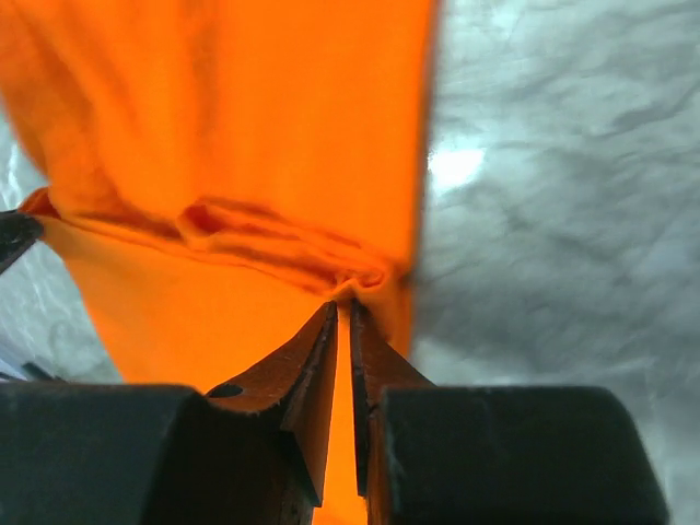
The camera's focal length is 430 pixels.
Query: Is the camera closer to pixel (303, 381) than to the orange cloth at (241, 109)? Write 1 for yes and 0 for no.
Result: 1
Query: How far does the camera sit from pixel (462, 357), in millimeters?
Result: roughly 142 mm
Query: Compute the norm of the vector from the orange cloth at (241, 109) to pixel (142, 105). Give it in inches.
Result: roughly 2.0 in
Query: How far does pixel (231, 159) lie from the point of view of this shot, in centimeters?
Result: roughly 14.9 cm
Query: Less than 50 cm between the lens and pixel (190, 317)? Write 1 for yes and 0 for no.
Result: 1
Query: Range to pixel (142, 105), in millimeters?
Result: roughly 161 mm
